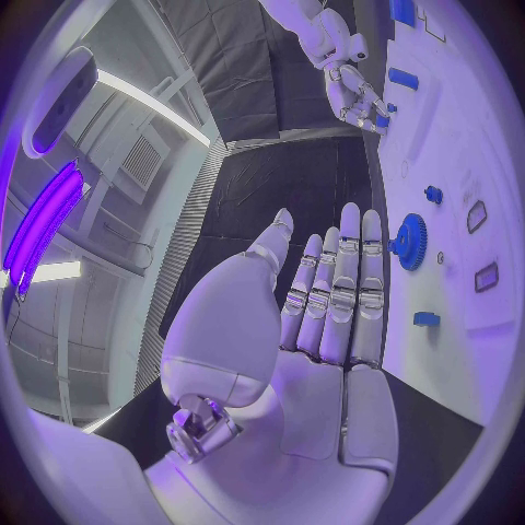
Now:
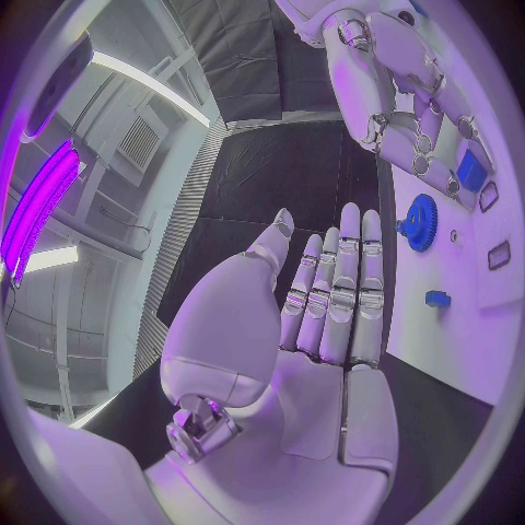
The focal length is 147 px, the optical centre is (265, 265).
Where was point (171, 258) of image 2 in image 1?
[173, 276]
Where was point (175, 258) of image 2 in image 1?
[177, 276]
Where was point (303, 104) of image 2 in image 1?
[299, 122]
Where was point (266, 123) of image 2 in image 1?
[264, 142]
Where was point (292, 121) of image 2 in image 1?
[289, 140]
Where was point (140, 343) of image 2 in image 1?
[142, 360]
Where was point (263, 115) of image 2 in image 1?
[261, 134]
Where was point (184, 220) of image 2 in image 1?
[185, 238]
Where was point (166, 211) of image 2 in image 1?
[168, 229]
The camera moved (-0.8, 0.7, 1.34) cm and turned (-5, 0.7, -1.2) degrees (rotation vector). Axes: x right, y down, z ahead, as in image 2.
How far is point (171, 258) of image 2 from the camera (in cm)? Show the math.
Match in image 1: (173, 276)
Lens distortion: too large to triangulate
Depth by eye ≈ 116.1 cm
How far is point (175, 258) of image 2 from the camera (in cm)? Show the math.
Match in image 1: (177, 276)
Lens distortion: too large to triangulate
Depth by eye ≈ 113.4 cm
